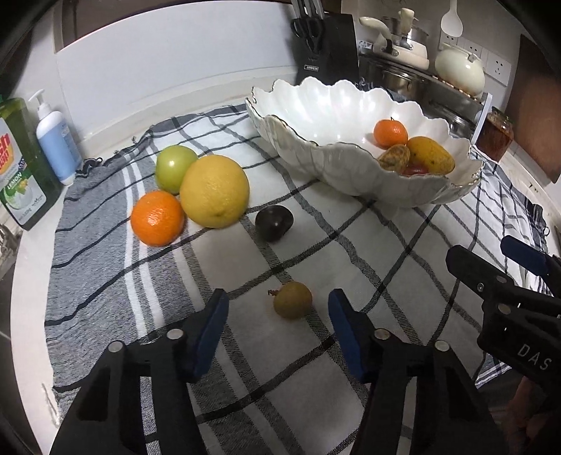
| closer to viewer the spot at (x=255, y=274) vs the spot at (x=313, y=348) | The spot at (x=313, y=348). |
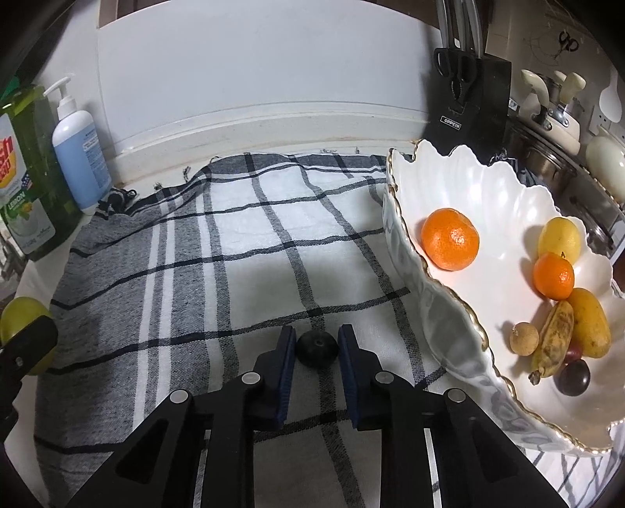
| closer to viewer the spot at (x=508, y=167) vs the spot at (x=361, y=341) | The spot at (x=361, y=341). |
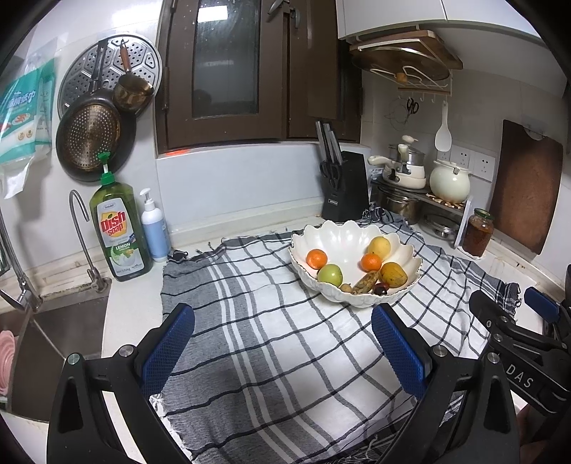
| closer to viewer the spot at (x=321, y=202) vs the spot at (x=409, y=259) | The spot at (x=409, y=259). |
